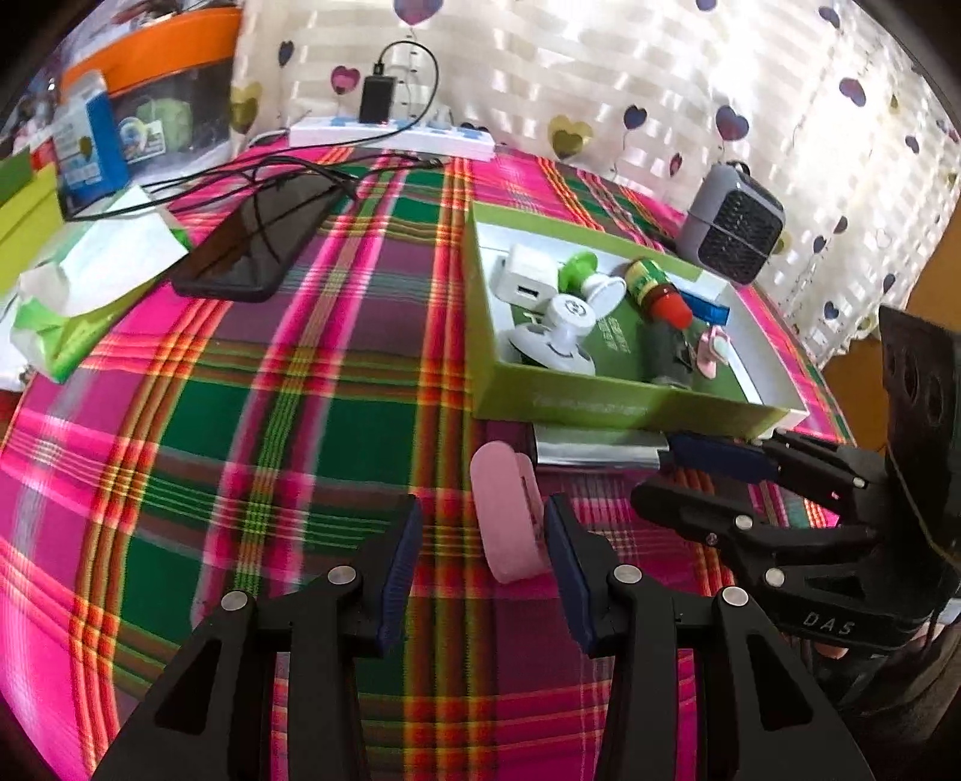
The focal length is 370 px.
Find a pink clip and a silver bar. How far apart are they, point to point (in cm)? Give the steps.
Pink clip: pixel (505, 511), depth ≈ 12.0 cm
Silver bar: pixel (595, 449), depth ≈ 15.9 cm
Difference in the image plane ≈ 4.6 cm
Depth difference = 15.9 - 12.0 = 3.9 cm
Straight-line distance = √(difference in the image plane² + depth difference²) = √(4.6² + 3.9²) = 6.0 cm
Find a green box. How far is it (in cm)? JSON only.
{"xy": [601, 412], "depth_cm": 15.9}
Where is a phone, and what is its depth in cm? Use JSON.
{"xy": [259, 244], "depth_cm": 18.4}
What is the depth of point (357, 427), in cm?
14.3
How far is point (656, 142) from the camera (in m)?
0.419
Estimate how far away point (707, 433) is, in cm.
18.7
